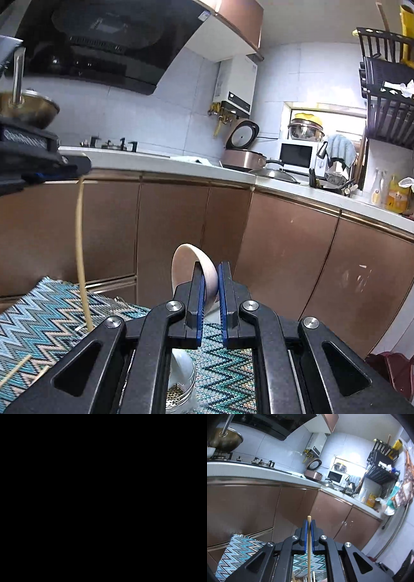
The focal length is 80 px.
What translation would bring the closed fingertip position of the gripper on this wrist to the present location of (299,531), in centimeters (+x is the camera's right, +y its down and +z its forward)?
(-1.2, 0.2, -3.8)

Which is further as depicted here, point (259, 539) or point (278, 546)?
point (259, 539)

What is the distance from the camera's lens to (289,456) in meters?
1.002

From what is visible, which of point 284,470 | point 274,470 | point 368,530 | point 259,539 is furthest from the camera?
point 284,470

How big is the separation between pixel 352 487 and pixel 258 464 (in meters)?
1.316

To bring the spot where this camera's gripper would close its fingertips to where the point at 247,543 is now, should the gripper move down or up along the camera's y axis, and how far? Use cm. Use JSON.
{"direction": "down", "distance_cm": 17.1}

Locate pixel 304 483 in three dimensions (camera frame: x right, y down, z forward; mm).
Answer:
(-36, -138, 625)

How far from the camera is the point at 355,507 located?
78.2 cm

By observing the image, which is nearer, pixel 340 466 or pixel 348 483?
pixel 348 483

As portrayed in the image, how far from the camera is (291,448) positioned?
948mm

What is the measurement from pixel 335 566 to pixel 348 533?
38.39 inches

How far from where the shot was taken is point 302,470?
1.398 metres

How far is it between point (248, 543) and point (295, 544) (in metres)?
0.375

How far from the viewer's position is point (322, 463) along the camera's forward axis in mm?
1476

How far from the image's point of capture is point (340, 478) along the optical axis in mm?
1303

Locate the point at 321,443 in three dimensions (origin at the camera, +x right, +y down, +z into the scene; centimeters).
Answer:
(22.2, -109.3, 120.9)

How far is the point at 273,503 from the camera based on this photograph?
442 mm

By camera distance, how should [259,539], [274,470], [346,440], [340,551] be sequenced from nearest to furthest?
[340,551] → [274,470] → [259,539] → [346,440]

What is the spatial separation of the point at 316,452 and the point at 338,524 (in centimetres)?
125.0

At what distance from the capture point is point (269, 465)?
509mm

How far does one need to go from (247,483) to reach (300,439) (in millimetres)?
1162

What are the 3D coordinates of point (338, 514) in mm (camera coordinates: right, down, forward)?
(338, 160, 882)

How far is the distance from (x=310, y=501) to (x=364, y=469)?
4.142 feet

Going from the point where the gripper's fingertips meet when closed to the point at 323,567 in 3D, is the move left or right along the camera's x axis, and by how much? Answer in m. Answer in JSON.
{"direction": "right", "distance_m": 0.071}

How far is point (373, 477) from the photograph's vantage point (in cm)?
93.3

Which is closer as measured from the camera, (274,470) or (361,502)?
(274,470)

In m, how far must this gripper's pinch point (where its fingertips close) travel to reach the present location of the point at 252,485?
0.304
